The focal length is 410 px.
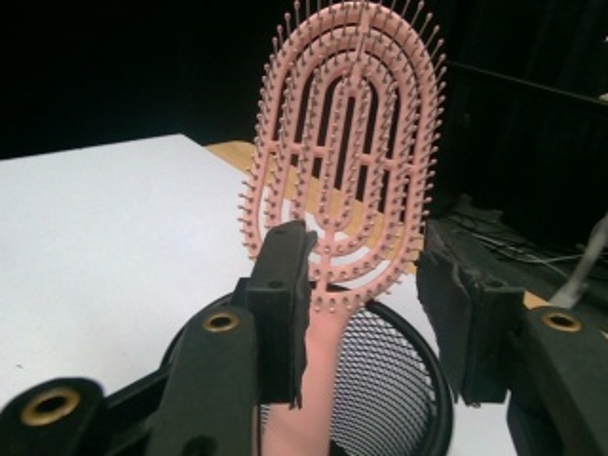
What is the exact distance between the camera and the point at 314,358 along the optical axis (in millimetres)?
146

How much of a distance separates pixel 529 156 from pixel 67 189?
6.055 feet

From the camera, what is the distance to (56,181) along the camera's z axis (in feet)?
1.346

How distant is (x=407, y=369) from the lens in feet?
0.485

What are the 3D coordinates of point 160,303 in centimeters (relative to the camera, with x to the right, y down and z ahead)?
(-9.7, 5.1, 28.9)

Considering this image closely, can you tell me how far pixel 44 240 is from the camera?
13.07 inches

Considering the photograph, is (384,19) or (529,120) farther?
(529,120)

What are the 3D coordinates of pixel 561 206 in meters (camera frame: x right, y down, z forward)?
(1.112, -0.094, 1.708)

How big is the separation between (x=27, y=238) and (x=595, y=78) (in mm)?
1856

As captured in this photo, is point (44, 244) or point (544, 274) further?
point (544, 274)

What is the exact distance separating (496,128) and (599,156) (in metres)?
0.454

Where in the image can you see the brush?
[346,181]

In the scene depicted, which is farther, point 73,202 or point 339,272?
point 73,202

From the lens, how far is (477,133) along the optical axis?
6.245ft

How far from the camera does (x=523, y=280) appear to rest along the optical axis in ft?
5.312

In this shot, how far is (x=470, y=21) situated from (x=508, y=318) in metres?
1.759

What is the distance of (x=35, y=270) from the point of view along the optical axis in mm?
301

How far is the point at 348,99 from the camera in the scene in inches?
6.27
